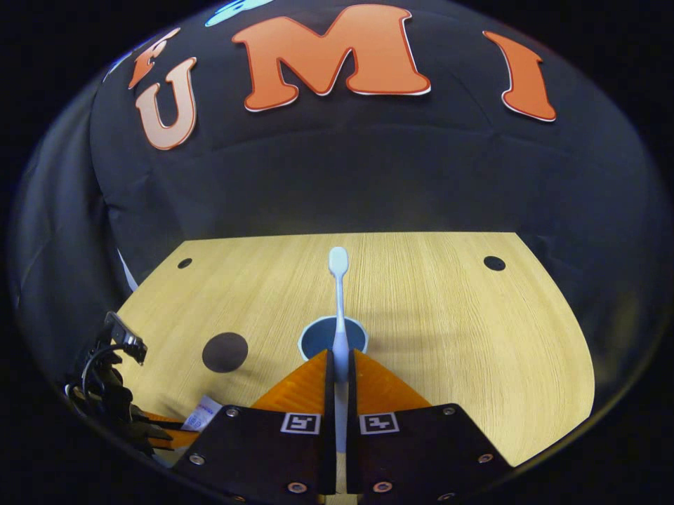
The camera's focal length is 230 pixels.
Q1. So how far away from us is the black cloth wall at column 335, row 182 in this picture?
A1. About 46.0 cm

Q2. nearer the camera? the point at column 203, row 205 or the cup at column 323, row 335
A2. The cup at column 323, row 335

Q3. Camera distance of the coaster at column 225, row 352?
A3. About 31.0 cm

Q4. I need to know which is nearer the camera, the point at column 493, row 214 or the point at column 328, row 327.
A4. The point at column 328, row 327

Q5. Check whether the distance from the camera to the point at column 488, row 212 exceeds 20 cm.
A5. Yes

